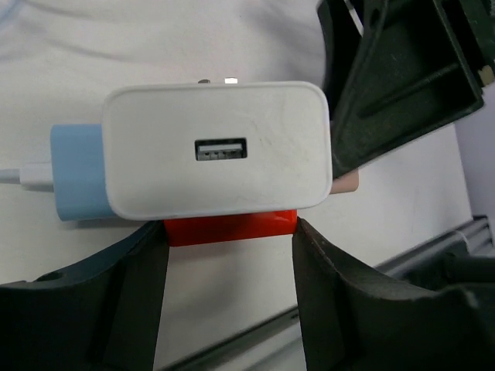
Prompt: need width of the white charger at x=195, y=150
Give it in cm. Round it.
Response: Approximately 3 cm.

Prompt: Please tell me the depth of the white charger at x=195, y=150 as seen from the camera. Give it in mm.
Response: Approximately 71 mm.

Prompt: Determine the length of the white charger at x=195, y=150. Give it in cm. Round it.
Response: Approximately 5 cm.

